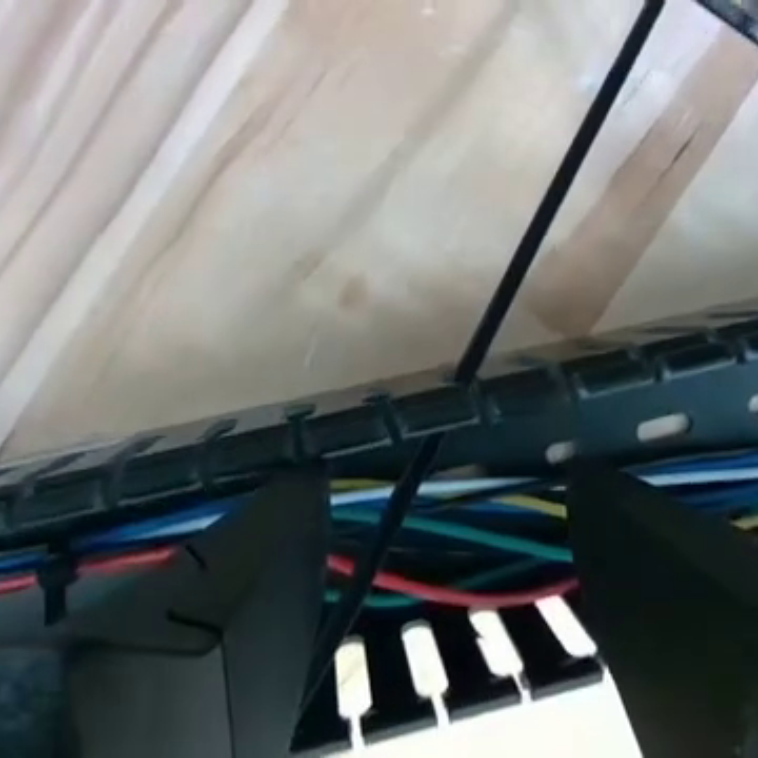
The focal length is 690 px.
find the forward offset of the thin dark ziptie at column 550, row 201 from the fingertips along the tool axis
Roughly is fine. Approx. 0.06 meters.
